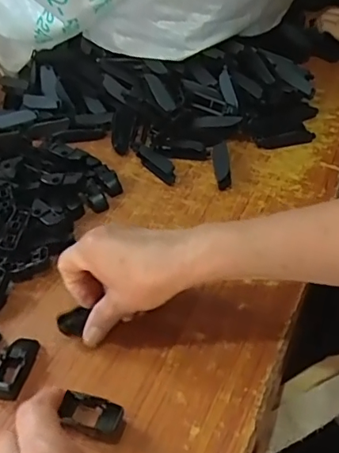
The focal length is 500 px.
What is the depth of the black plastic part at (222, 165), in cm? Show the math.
Edges: (218, 143), (226, 189)
Physical size ≈ 5.6 cm
Size in the image = sqrt((226 - 218)^2 + (189 - 143)^2) = 47 px
Depth = focal length * physical size / size in the image = 500 * 5.6 / 47 = 59.6 cm
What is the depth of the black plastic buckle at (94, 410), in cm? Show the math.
Edges: (59, 406), (123, 421)
Physical size ≈ 4.9 cm
Size in the image = sqrt((123 - 59)^2 + (421 - 406)^2) = 66 px
Depth = focal length * physical size / size in the image = 500 * 4.9 / 66 = 37.1 cm
